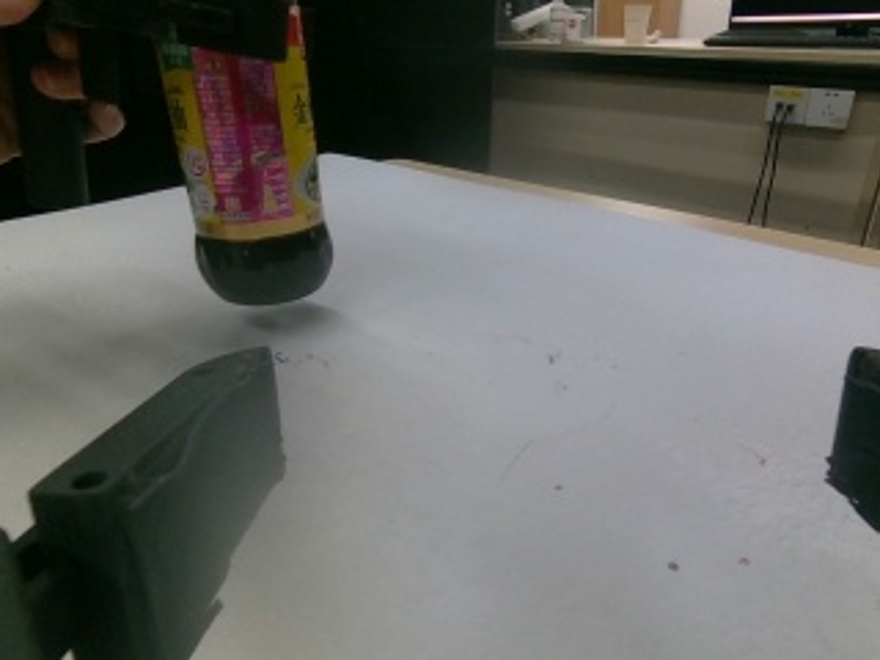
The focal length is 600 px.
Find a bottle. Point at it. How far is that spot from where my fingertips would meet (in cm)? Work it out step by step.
Where the fingertips would meet: pixel (549, 364), depth ≈ 11.2 cm
Bottle: pixel (237, 97), depth ≈ 24.9 cm
Ahead = object depth - fingertip depth = 24.9 - 11.2 = 13.7 cm
Right of the fingertips ≈ -12.0 cm
Down from the fingertips ≈ -10.4 cm
Straight-line distance = sqrt(ahead^2 + right^2 + down^2) = sqrt(13.7^2 + (-12.0)^2 + (-10.4)^2) = 21.0 cm
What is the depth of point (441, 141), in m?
1.501
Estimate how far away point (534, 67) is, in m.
1.630
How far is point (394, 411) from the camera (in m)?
0.248
